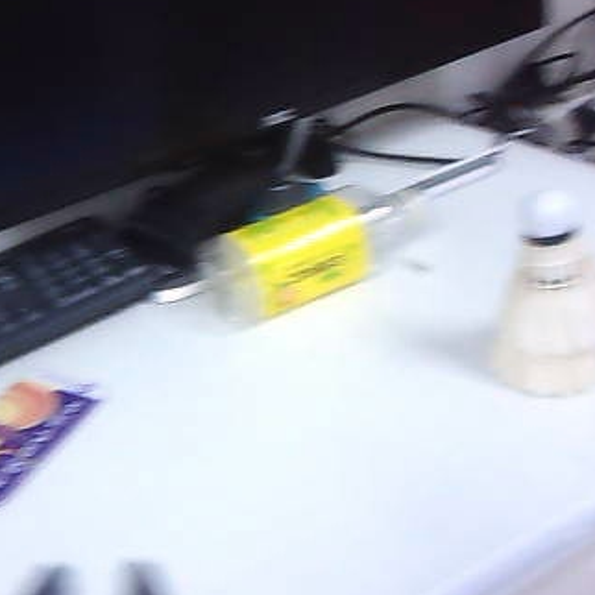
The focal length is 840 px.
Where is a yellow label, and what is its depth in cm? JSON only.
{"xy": [309, 250], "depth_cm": 55.7}
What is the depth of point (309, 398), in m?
0.50
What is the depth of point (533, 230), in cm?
43.4
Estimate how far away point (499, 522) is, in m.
0.40
